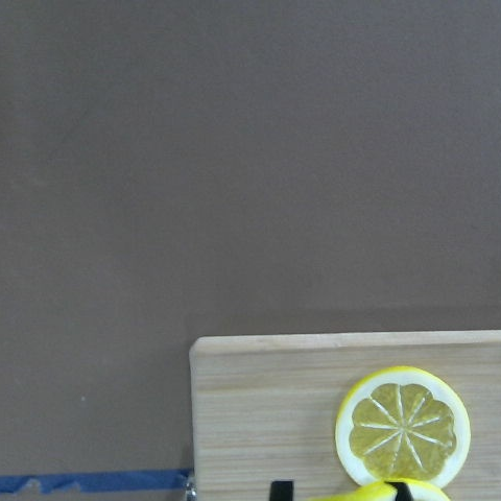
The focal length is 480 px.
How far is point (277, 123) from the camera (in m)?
0.218
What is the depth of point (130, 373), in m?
0.227
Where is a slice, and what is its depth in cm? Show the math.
Position in the image: (403, 422)
Edges: (336, 424), (469, 428)
Size in the image = sqrt((469 - 336)^2 + (428 - 424)^2) = 133 px
Physical size ≈ 5.7 cm
Depth = focal length * physical size / size in the image = 480 * 5.7 / 133 = 20.6 cm
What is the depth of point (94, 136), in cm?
21.7
